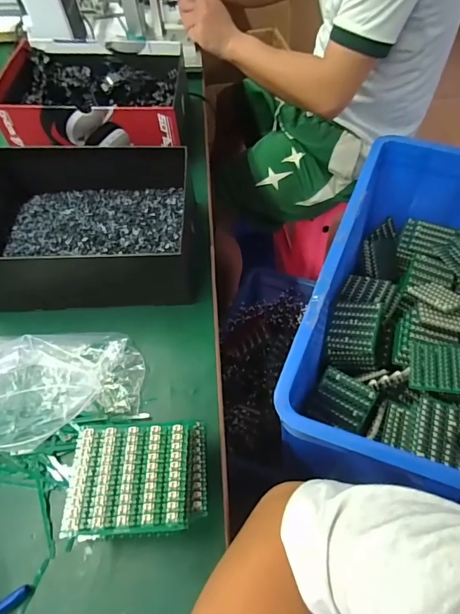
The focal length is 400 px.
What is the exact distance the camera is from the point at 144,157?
664 millimetres

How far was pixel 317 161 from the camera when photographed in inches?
35.13

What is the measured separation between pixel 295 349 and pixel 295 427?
0.328 ft

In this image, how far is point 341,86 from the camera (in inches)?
28.30

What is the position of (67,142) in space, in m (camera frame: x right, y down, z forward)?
(-0.221, -0.228, 0.613)

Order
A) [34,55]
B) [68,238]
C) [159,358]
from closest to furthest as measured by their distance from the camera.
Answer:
[159,358] → [68,238] → [34,55]

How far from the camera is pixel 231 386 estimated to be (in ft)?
2.669

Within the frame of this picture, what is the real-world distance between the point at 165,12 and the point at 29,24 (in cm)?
24.8

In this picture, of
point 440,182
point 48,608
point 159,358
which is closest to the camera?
point 48,608

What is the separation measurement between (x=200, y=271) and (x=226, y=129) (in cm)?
95.6

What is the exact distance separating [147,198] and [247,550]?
1.414 ft

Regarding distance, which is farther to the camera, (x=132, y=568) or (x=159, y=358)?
(x=159, y=358)

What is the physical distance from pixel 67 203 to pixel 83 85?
0.724ft

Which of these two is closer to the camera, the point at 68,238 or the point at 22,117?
the point at 68,238

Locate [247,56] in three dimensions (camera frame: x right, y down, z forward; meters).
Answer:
(0.042, -0.462, 0.777)

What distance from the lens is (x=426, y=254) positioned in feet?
2.381

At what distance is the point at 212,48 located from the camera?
31.43 inches

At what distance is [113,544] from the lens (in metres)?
0.344

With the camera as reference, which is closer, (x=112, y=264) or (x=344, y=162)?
(x=112, y=264)

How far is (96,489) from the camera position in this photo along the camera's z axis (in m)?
0.317

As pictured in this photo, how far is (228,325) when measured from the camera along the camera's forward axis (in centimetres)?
85.6

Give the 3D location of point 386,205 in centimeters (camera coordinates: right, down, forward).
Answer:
(34.0, -21.2, 82.9)

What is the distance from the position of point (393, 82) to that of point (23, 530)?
91.7 cm
